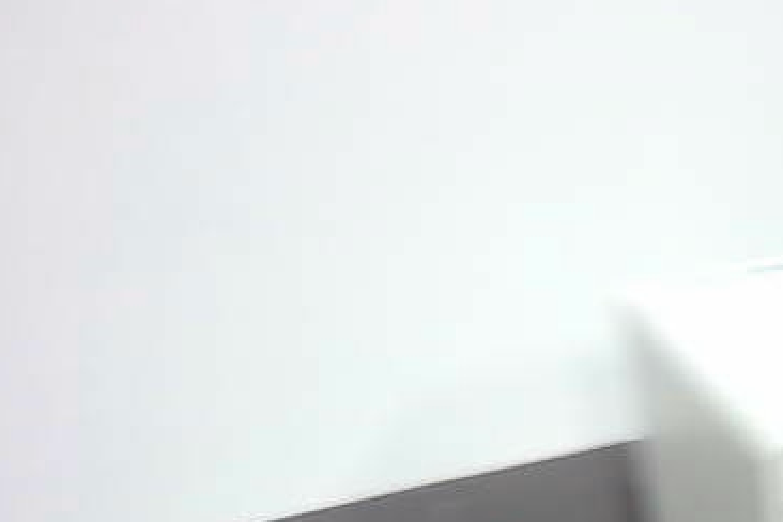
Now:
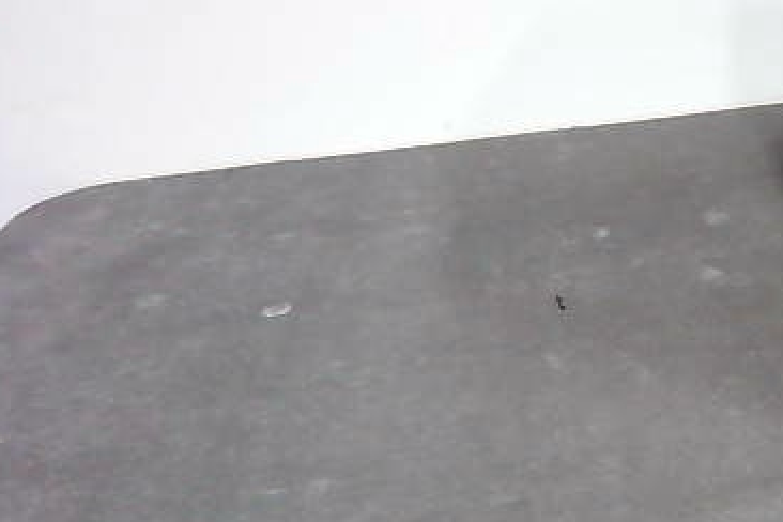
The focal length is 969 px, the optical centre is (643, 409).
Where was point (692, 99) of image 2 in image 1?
[559, 445]
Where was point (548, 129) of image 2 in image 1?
[431, 484]
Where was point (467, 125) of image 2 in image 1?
[355, 490]
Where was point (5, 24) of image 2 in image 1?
out of view
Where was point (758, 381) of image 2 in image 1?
out of view
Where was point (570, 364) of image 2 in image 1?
out of view
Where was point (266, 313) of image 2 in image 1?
out of view
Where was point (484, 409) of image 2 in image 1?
out of view
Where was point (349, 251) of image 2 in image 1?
out of view
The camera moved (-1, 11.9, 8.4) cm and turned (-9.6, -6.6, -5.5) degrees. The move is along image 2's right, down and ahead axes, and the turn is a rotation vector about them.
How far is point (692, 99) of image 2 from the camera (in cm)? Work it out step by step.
Match in image 1: (559, 445)
Lens distortion: small
Corrected for the turn = (559, 445) rotated by (9.6, 6.6, 5.5) degrees = (675, 279)
Disparity in y = 279 - 99 = 180 px
Pixels from centre = 279 - 409 = -130 px
Depth = (focal length * move down - pixels from centre * move ahead) / disparity = (969 * 11.9 - (-130) * 8.4) / 180 = (11531.1 - (-1092)) / 180 = 12623.1 / 180 = 70.1 cm
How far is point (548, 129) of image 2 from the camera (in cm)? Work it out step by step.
Match in image 1: (431, 484)
Lens distortion: small
Corrected for the turn = (431, 484) rotated by (9.6, 6.6, 5.5) degrees = (547, 306)
Disparity in y = 306 - 129 = 177 px
Pixels from centre = 306 - 409 = -103 px
Depth = (focal length * move down - pixels from centre * move ahead) / disparity = (969 * 11.9 - (-103) * 8.4) / 177 = (11531.1 - (-865.2)) / 177 = 12396.3 / 177 = 70.0 cm
